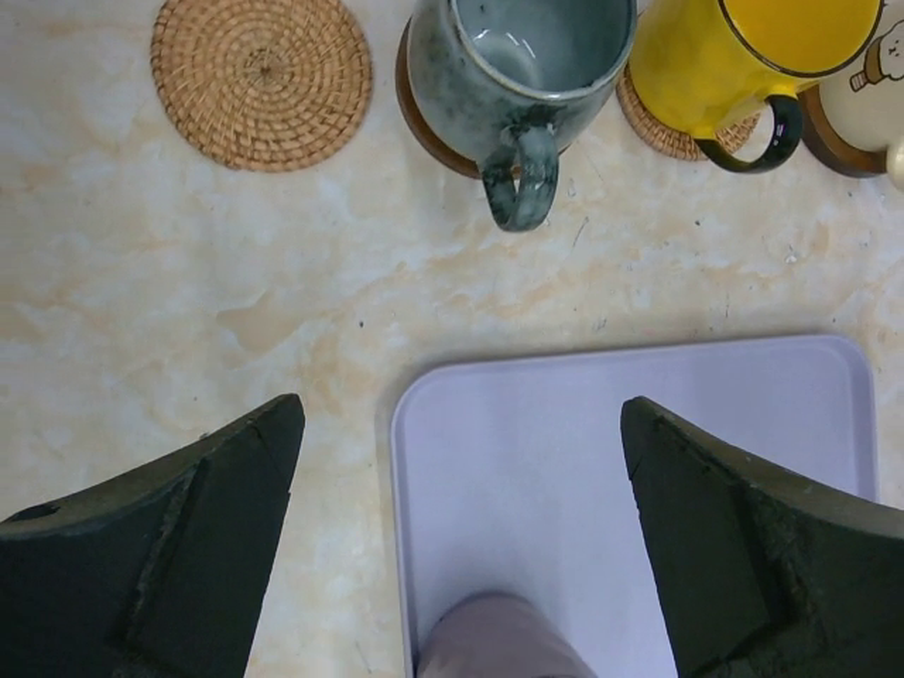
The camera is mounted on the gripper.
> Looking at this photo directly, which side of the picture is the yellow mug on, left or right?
Right
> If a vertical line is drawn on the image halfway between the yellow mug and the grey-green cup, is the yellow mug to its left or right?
Right
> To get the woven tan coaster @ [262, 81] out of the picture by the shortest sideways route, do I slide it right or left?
Left
